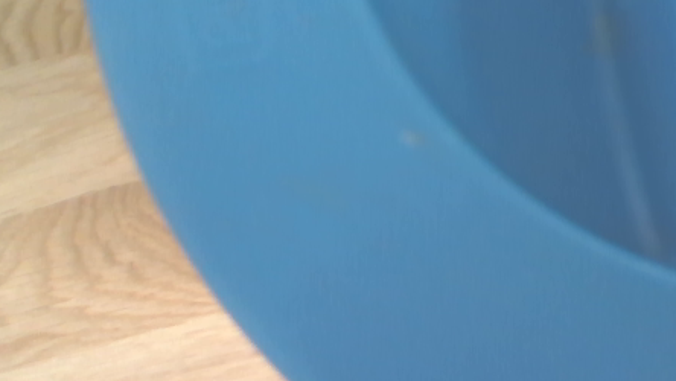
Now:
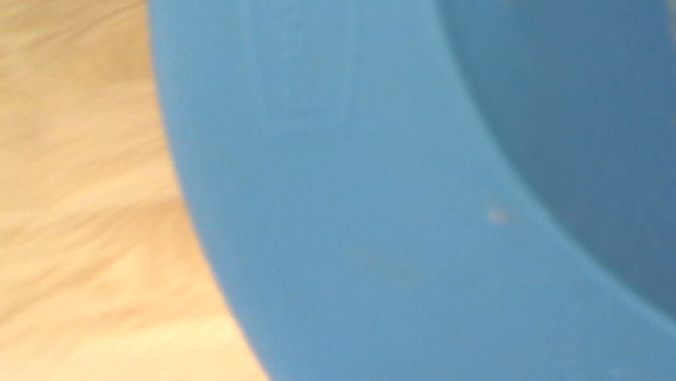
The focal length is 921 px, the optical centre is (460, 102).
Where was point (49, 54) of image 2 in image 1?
out of view
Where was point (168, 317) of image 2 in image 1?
[49, 366]
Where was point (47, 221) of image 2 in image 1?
out of view
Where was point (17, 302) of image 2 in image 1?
out of view
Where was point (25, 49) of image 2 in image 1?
out of view
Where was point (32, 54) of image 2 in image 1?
out of view
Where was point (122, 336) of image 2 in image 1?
out of view
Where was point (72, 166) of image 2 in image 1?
out of view
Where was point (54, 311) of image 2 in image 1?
out of view
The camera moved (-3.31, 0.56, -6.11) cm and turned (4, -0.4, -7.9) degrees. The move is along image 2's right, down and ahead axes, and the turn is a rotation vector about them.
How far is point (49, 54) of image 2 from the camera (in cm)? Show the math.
In image 1: out of view, so can't triangulate
Estimated depth ≈ 39.1 cm
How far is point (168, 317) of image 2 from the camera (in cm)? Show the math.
In image 1: (49, 366)
Lens distortion: small
Corrected for the turn = (49, 366) rotated by (-4, 0.4, 7.9) degrees = (11, 376)
Parallax in x = 11 − 168 = -157 px
Pixels from centre = 11 − 460 = -449 px
Depth = (focal length × move right − pixels from centre × move ahead) / parallax = (921 × (-3.31) − (-449) × (-6.11)) / (-157) = (-3048.51 − 2743.39) / (-157) = -5791.9 / (-157) = 36.9 cm
